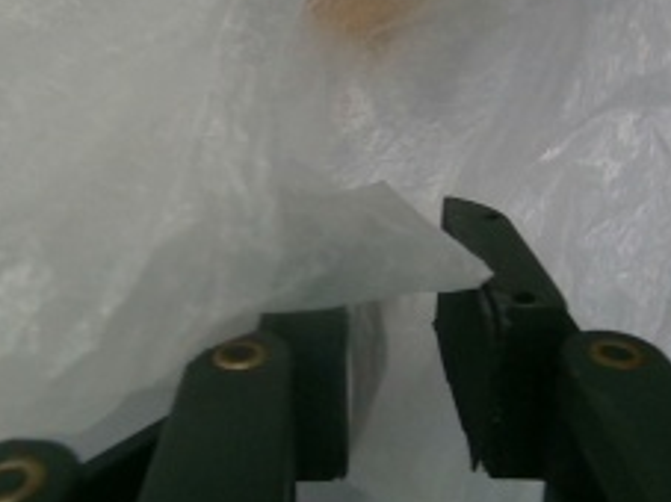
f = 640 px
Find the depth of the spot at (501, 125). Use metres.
0.143
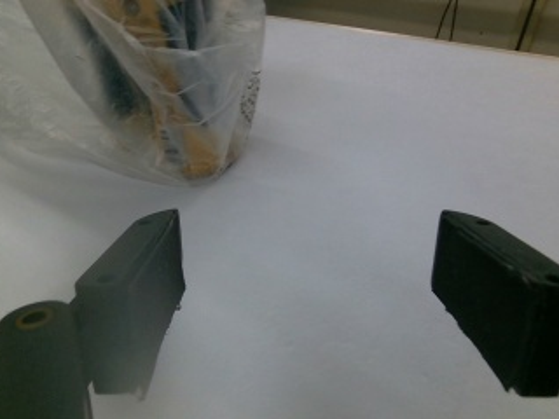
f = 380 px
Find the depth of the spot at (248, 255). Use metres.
0.207
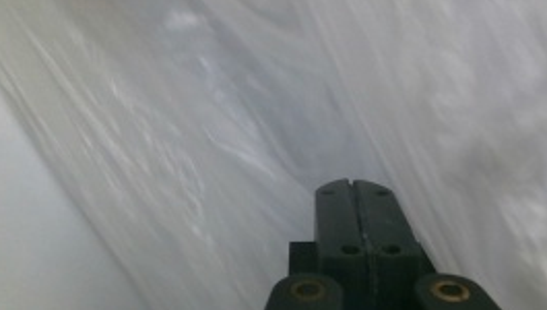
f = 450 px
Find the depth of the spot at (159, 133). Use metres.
0.126
